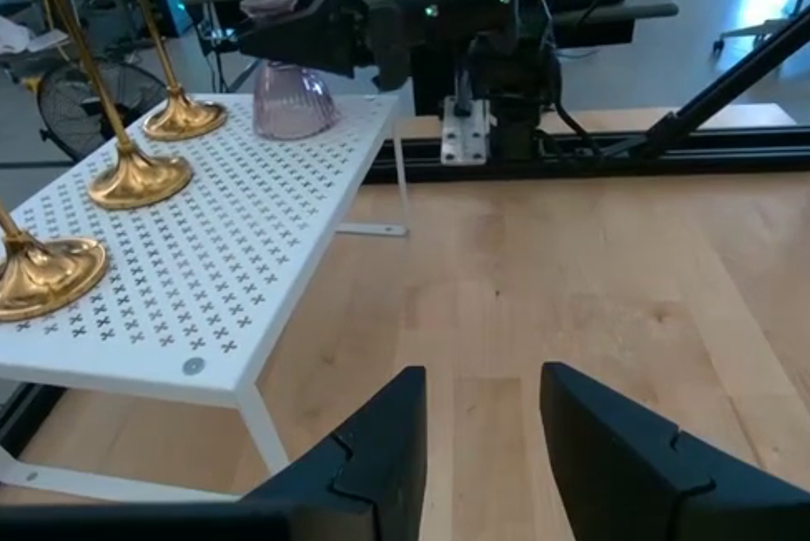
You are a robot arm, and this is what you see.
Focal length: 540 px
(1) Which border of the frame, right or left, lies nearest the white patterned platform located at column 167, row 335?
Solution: left
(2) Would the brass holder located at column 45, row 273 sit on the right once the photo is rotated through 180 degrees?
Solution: yes
